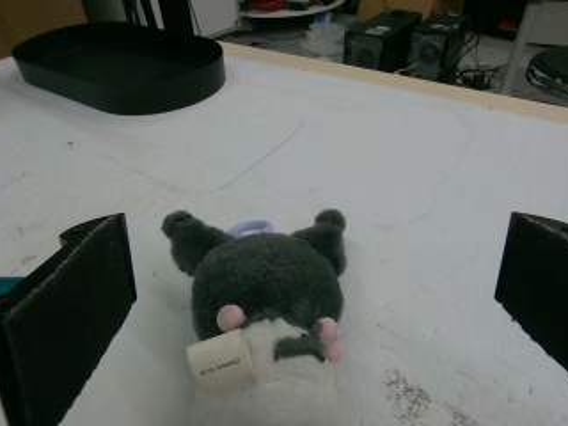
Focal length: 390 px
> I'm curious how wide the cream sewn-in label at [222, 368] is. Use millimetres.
Something like 18 millimetres.
